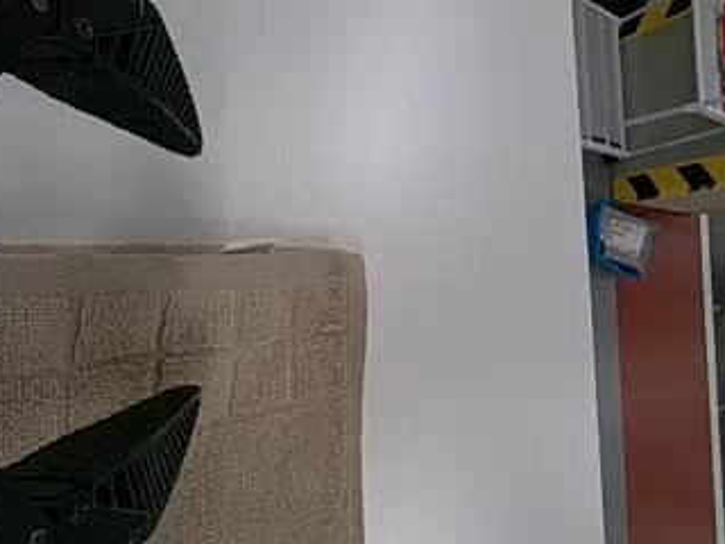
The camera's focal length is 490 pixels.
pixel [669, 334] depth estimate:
2.14 meters.
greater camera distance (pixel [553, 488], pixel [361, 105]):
Pixel [553, 488].
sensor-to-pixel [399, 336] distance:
0.27 meters.
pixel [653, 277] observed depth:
2.08 meters.
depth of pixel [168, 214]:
0.20 meters.
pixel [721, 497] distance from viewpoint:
2.37 meters.
